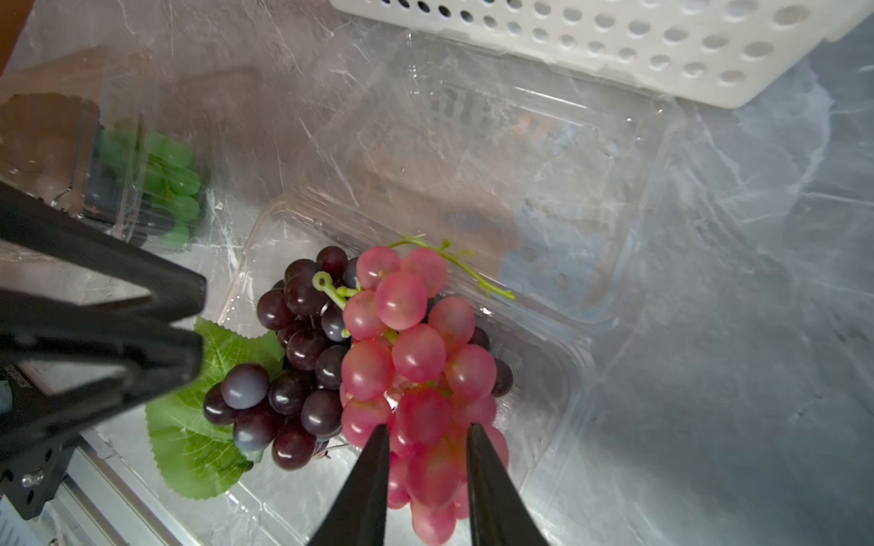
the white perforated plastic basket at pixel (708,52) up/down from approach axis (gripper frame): Up: 11 cm
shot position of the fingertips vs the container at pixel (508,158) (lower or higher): Lower
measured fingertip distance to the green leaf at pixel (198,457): 12 cm
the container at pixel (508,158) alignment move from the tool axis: Right: 5 cm and up: 6 cm
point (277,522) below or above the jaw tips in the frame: Below
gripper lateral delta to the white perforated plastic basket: Right: 12 cm
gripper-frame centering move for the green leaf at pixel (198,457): Left: 11 cm and down: 5 cm
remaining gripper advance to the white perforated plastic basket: 10 cm
